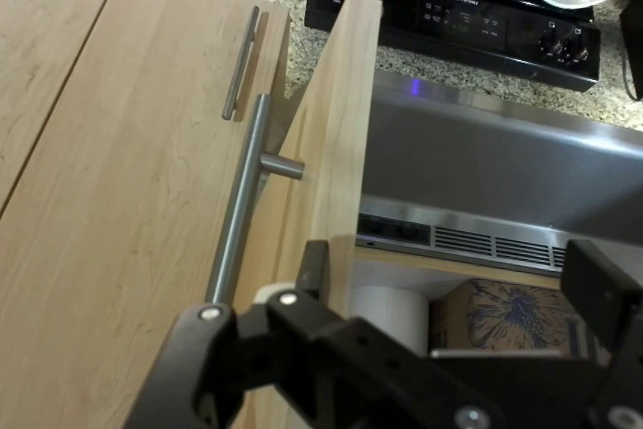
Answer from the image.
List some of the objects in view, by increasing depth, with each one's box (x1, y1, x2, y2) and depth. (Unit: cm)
- brown cardboard box: [429, 279, 609, 363], 59.4 cm
- white paper towel roll: [349, 286, 429, 356], 70.0 cm
- black stove: [305, 0, 601, 91], 109.9 cm

